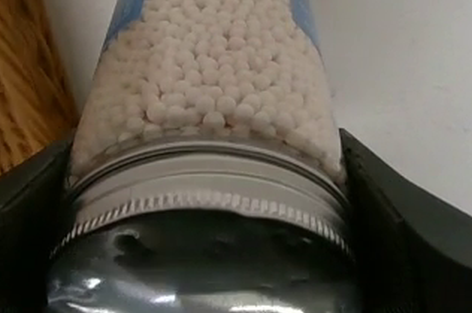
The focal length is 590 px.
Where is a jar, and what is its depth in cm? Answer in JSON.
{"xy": [202, 276], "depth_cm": 9.2}
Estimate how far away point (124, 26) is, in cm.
14.0
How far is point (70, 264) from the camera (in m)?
0.094
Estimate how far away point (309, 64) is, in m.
0.132
